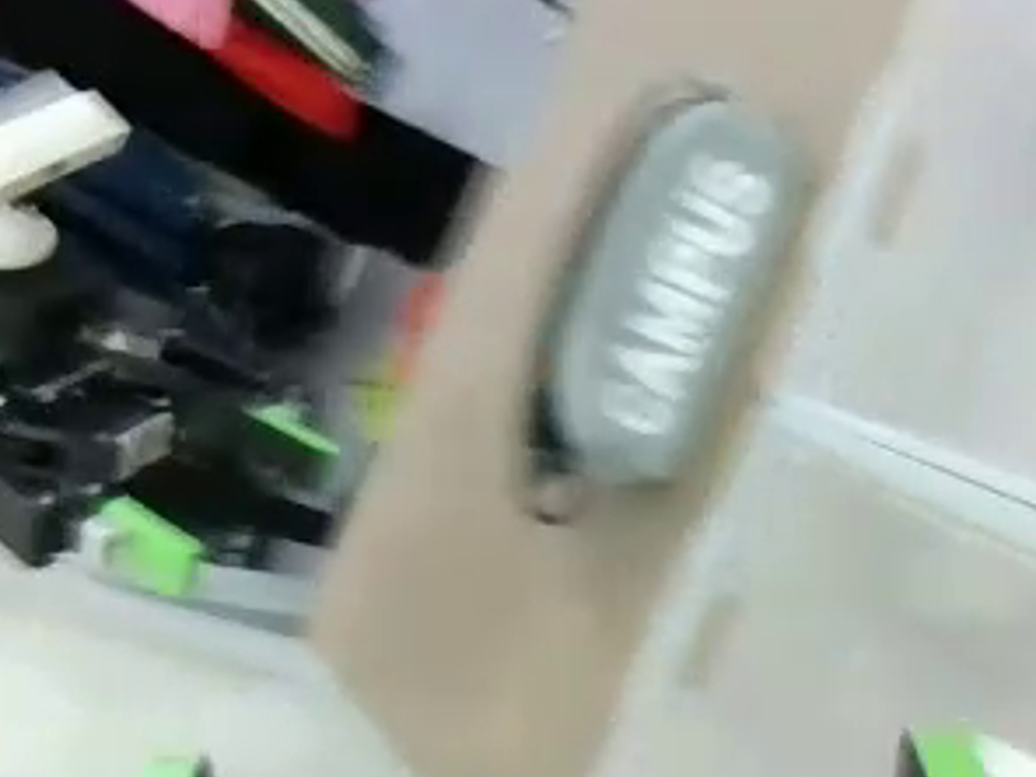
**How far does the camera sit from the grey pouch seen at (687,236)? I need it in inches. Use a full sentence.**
The range from the camera to the grey pouch seen at (687,236) is 25.6 inches.

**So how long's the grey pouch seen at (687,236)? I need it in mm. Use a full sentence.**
Judging from the image, the grey pouch seen at (687,236) is about 255 millimetres long.

